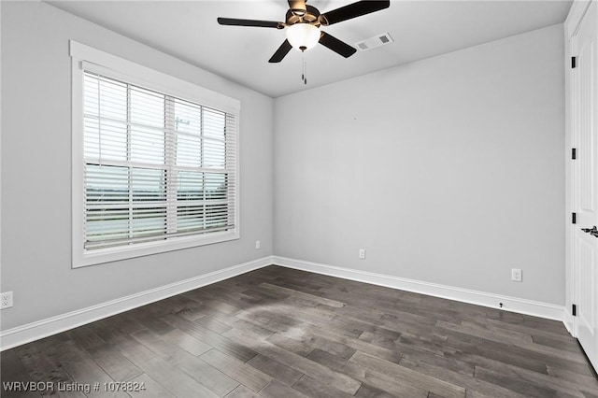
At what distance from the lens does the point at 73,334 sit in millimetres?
2391

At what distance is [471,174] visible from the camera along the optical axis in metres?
3.08

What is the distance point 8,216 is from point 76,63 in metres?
1.39

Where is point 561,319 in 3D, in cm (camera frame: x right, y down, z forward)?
(239, 110, 263)

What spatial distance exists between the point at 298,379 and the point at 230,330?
0.88 m

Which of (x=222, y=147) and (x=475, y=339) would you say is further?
(x=222, y=147)

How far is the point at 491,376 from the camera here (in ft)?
6.04

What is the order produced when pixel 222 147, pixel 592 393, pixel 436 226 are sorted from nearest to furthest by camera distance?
pixel 592 393
pixel 436 226
pixel 222 147

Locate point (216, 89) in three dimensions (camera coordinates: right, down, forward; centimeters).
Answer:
(-110, -145, 381)

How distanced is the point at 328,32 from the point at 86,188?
272 cm

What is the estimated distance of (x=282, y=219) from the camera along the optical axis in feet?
15.3

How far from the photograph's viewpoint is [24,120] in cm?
227

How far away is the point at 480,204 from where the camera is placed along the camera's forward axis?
3031mm

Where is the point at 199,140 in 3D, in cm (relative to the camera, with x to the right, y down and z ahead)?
(-127, -75, 368)

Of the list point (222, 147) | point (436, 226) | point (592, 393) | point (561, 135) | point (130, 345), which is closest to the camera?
point (592, 393)

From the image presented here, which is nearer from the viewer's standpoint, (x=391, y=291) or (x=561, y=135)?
(x=561, y=135)

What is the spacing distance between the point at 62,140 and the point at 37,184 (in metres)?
0.41

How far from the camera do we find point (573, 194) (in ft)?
8.00

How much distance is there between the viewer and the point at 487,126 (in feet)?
9.80

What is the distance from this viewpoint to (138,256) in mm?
3014

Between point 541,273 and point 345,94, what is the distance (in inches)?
118

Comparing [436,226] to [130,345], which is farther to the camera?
[436,226]

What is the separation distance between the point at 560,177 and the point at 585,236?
2.50 ft
